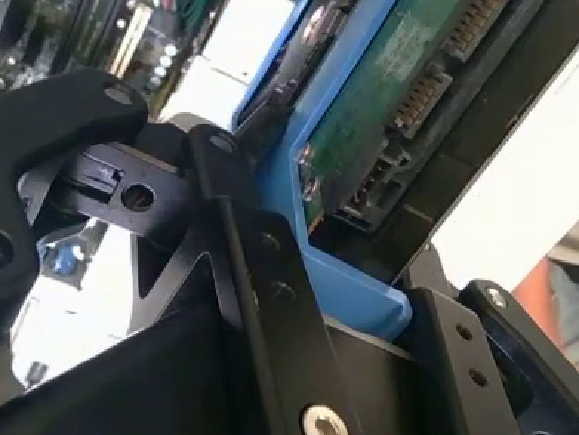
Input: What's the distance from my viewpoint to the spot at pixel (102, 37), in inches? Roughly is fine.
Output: The spot at pixel (102, 37) sits about 17 in away.
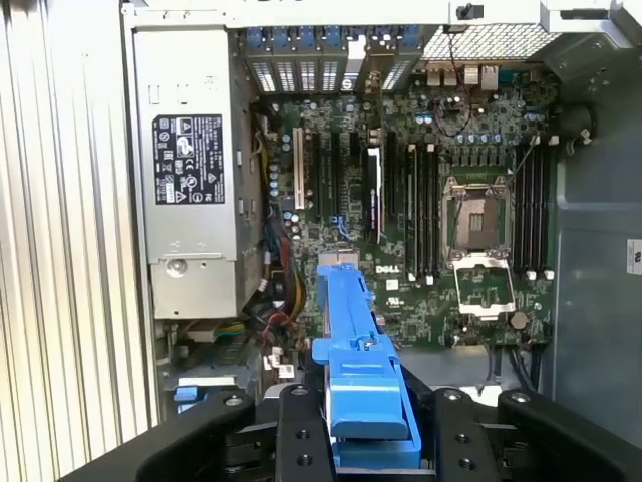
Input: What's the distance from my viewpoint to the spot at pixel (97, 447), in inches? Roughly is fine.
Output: The spot at pixel (97, 447) sits about 20 in away.
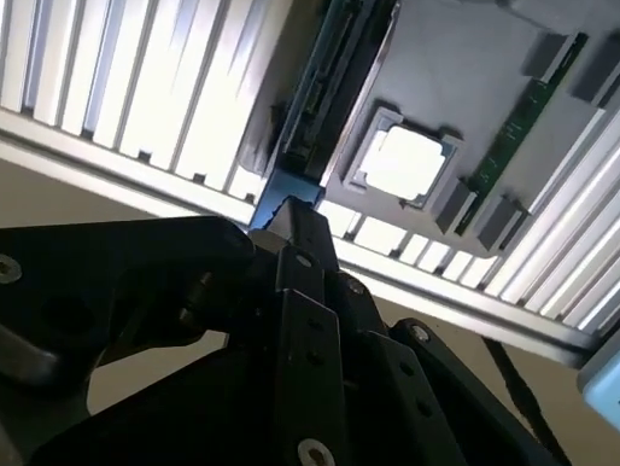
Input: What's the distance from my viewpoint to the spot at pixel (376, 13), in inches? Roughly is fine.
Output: The spot at pixel (376, 13) sits about 6 in away.
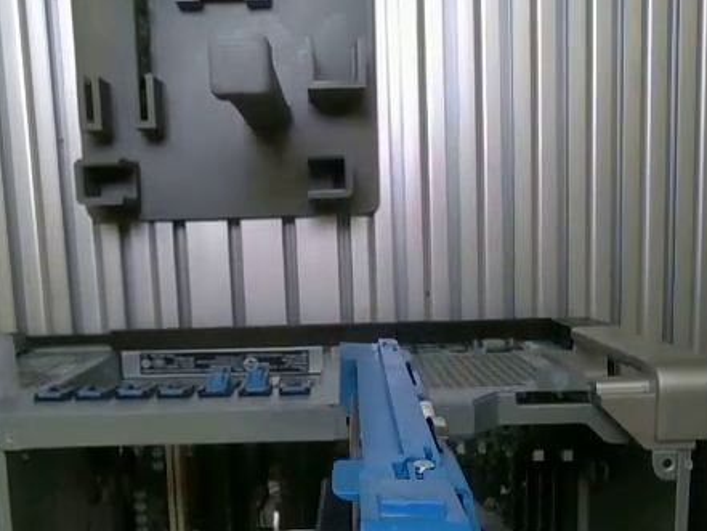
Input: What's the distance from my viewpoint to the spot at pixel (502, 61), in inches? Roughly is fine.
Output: The spot at pixel (502, 61) sits about 18 in away.
